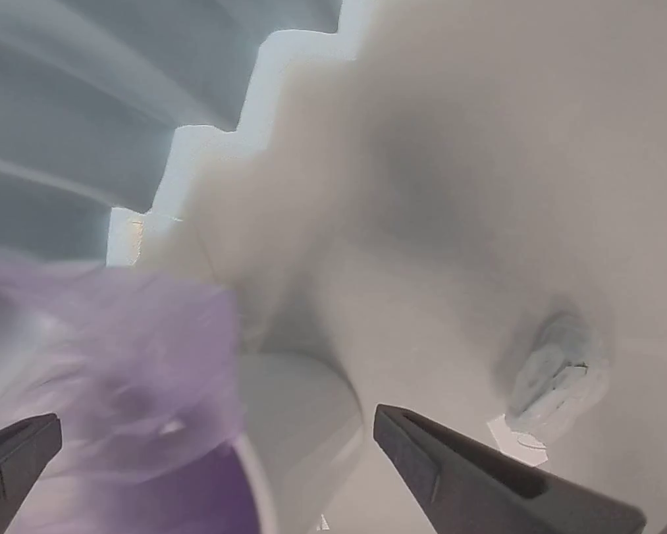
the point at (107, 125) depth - 0.364 m.
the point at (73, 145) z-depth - 0.330 m.
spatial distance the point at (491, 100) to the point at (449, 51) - 0.078 m.
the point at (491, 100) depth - 0.342 m.
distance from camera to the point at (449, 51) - 0.360 m.
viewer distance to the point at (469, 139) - 0.351 m.
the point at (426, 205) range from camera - 0.365 m.
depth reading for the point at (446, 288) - 0.351 m.
